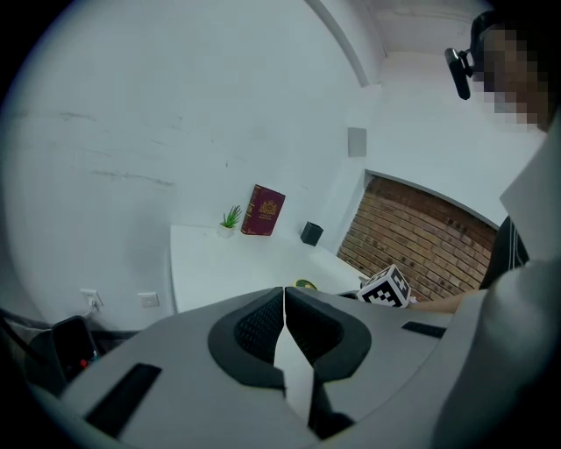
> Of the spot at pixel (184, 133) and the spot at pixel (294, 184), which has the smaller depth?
The spot at pixel (184, 133).
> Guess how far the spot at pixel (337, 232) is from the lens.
39.0 inches.
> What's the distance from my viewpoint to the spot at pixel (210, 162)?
15.8 inches.
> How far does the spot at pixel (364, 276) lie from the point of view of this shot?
24.3 inches.
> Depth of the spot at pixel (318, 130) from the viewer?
25.2 inches.
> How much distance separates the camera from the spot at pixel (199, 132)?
13.2 inches.
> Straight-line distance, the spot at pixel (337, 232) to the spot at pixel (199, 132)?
40.4 inches.
